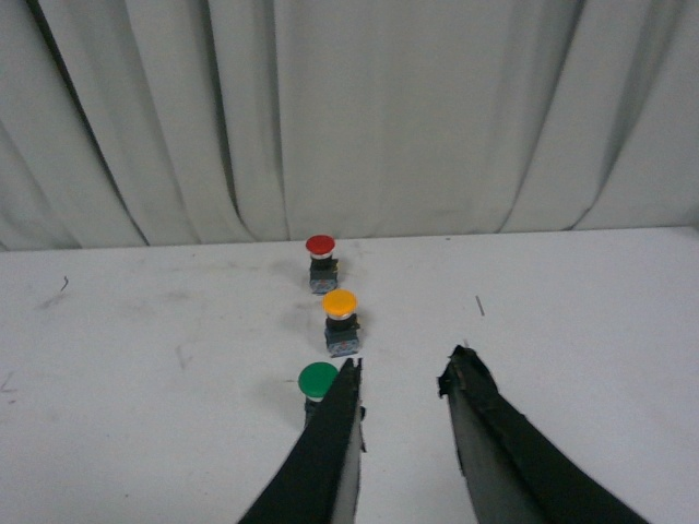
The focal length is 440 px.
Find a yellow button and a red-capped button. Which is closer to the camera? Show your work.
Yellow button: at (339, 302), depth ≈ 46.8 cm
Red-capped button: at (321, 245), depth ≈ 55.6 cm
Comparison: 46.8 < 55.6
Answer: yellow button
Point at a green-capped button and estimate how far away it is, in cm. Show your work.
Location: (317, 377)
Opposite edges: (306, 395), (324, 363)
Apparent size = √((324 − 306)² + (395 − 363)²) = 37 px
Physical size ≈ 3.4 cm
Depth = focal length × physical size / apparent size = 440 × 3.4 / 37 = 40.4 cm
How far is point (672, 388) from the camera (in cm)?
45.9
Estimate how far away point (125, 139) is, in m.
0.557
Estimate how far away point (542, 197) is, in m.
0.626
